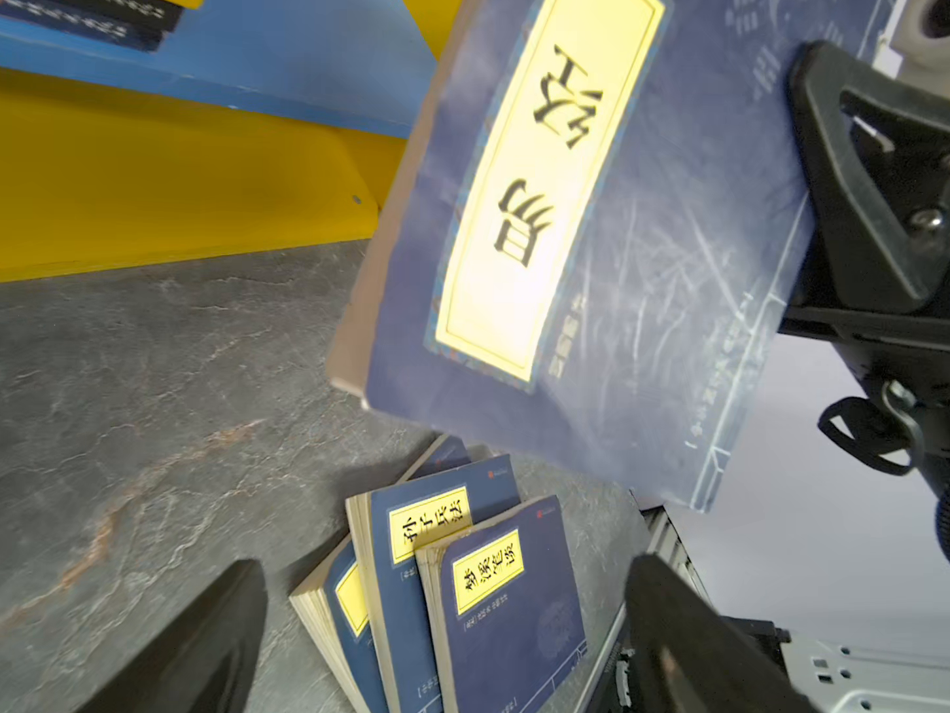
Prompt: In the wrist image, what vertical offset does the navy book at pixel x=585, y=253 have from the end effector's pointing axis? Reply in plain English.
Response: Estimate: 5.5 cm up.

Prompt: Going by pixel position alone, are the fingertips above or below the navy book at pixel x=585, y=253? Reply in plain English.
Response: The fingertips appear below the navy book at pixel x=585, y=253 in the photo.

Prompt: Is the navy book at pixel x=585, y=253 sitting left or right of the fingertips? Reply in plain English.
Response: My answer: right.

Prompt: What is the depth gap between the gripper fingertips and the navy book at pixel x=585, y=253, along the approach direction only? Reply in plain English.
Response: Close to 4.6 cm.

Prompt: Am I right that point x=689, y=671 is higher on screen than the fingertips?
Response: No.

